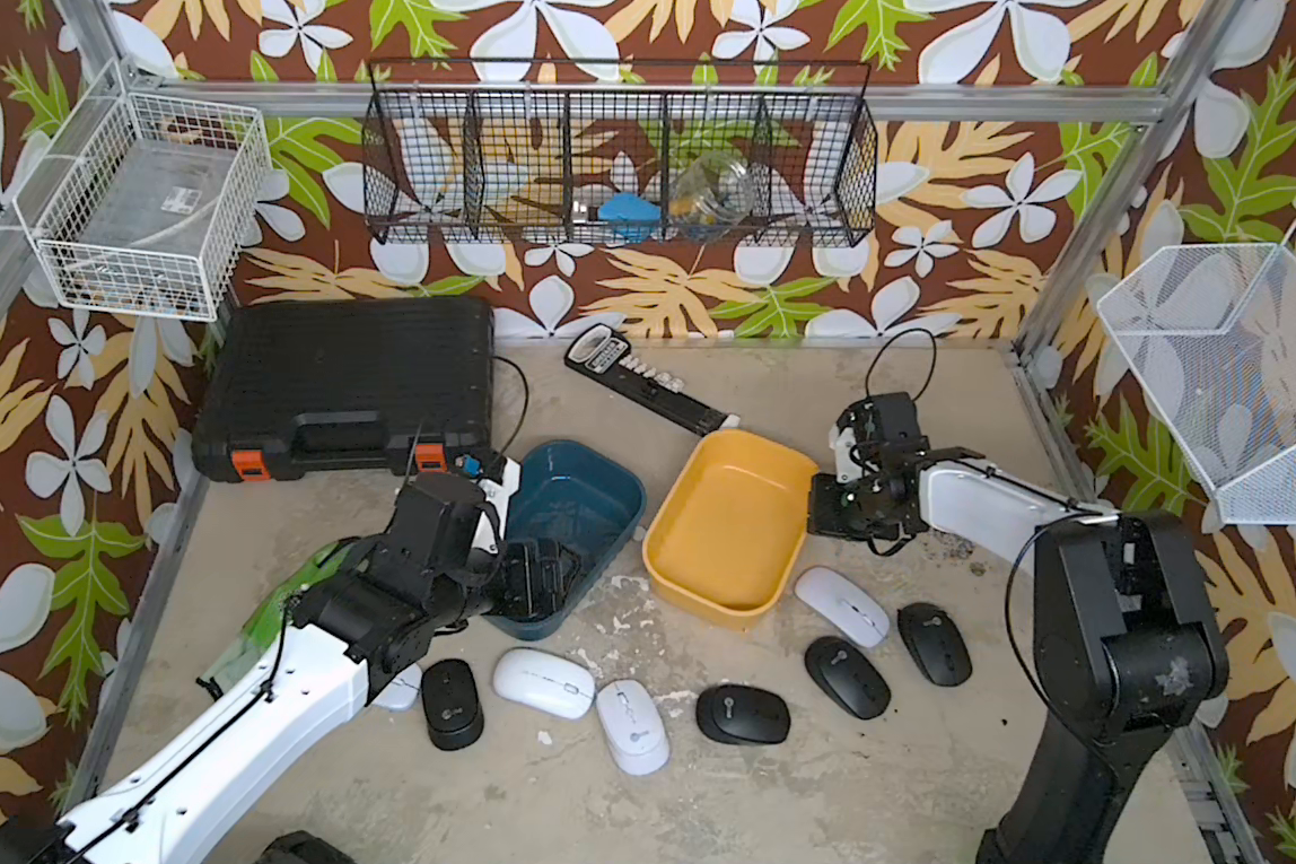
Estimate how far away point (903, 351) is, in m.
1.233
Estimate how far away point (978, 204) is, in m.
1.083
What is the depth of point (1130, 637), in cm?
51.5
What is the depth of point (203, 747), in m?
0.471
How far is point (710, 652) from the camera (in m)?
0.939
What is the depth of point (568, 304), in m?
1.219
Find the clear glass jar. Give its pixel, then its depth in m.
(711, 201), 0.891 m
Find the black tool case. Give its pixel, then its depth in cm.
(312, 383), 108.9 cm
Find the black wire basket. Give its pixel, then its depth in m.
(535, 151), 0.988 m
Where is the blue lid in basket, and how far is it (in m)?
(633, 218), 0.954 m
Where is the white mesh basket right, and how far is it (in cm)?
(1272, 372), 82.1 cm
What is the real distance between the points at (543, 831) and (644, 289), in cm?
71.5
